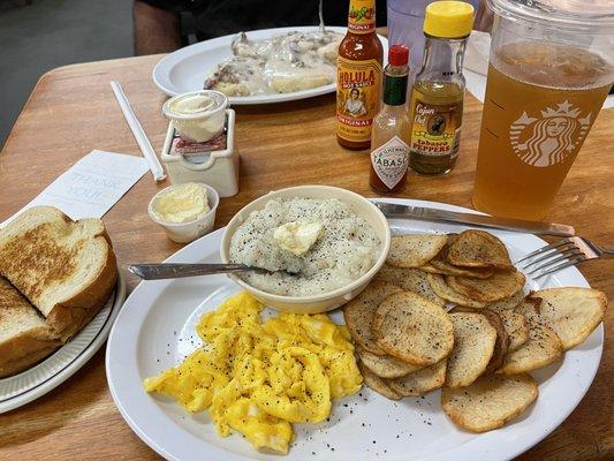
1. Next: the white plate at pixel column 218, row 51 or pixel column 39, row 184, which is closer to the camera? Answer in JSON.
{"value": "pixel column 39, row 184"}
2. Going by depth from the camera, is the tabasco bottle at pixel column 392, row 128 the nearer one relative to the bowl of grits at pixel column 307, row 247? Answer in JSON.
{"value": false}
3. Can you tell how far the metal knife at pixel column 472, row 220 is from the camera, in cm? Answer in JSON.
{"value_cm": 60.1}
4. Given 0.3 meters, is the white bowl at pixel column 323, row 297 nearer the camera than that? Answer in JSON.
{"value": false}
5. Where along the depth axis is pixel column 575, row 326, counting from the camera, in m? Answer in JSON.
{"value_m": 0.504}
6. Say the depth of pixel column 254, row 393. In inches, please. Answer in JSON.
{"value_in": 19.4}
